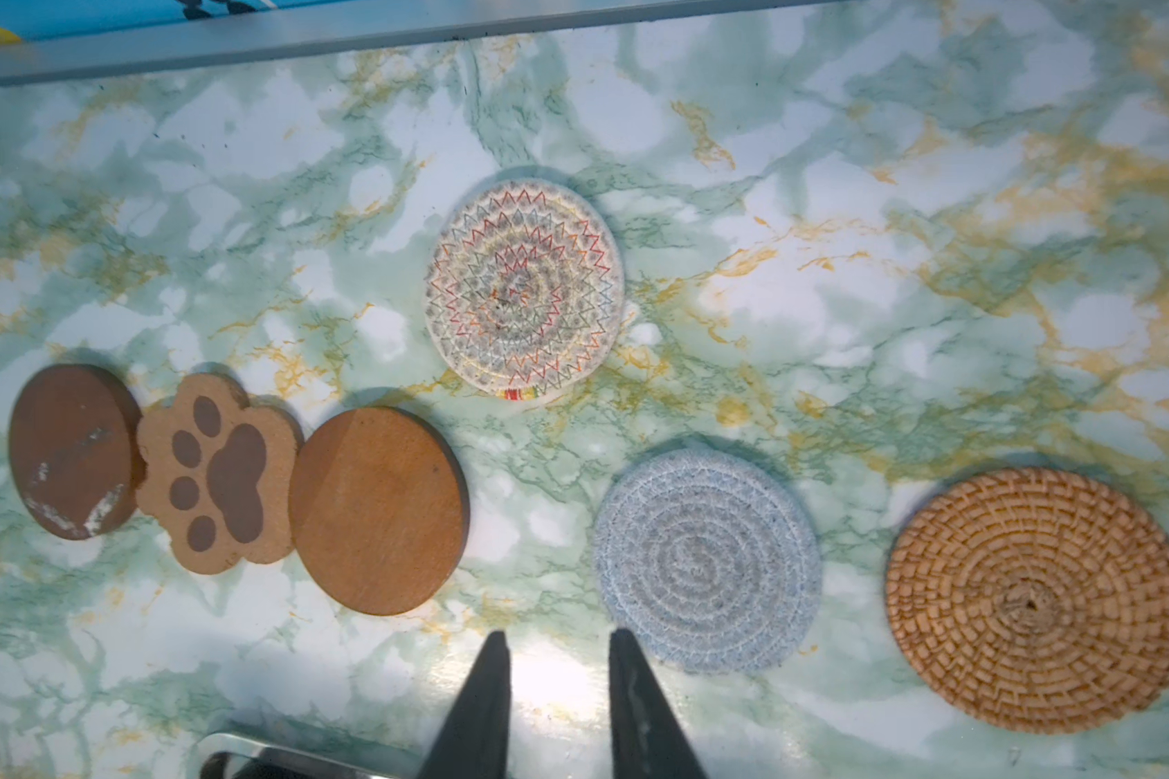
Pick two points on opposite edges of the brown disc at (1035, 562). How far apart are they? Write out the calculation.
Physical size: about 10.7 cm
Opposite edges: (1035, 468), (1035, 732)
Size in the image = 732 - 468 = 264 px
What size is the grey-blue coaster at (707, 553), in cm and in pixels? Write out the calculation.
Physical size: about 10.3 cm
Opposite edges: (594, 560), (820, 560)
Size in the image = 820 - 594 = 226 px
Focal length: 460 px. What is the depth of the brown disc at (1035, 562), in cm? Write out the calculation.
Depth = focal length * physical size / size in the image = 460 * 10.7 / 264 = 18.6 cm
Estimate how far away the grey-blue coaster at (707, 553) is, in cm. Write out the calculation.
Depth = focal length * physical size / size in the image = 460 * 10.3 / 226 = 21.0 cm
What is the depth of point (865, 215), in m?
0.210
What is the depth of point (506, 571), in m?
0.251
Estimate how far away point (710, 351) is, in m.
0.226
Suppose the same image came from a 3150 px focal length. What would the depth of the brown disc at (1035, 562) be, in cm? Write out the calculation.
Depth = focal length * physical size / size in the image = 3150 * 10.7 / 264 = 127.7 cm
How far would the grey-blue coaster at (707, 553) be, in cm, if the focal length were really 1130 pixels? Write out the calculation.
Depth = focal length * physical size / size in the image = 1130 * 10.3 / 226 = 51.5 cm
